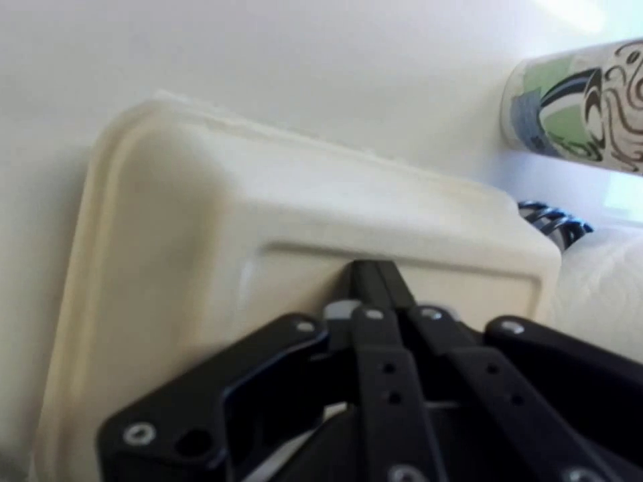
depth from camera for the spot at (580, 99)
280 millimetres.
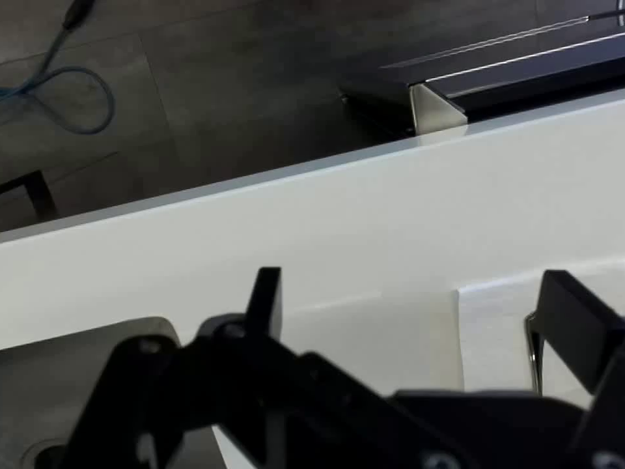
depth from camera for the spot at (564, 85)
396 millimetres.
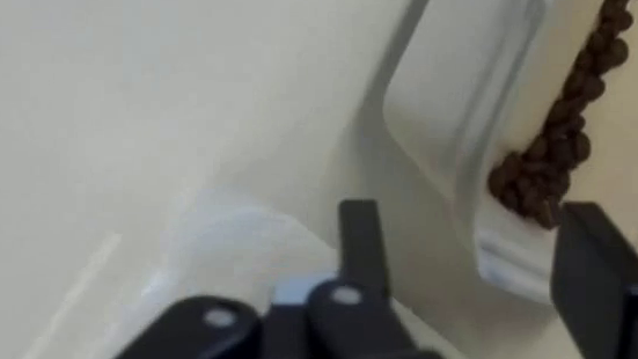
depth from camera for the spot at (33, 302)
214 millimetres.
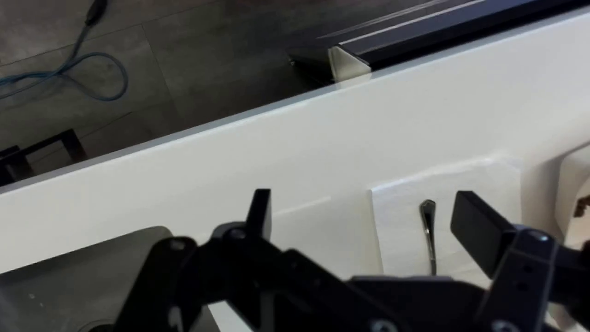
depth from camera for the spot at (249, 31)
1200 millimetres.
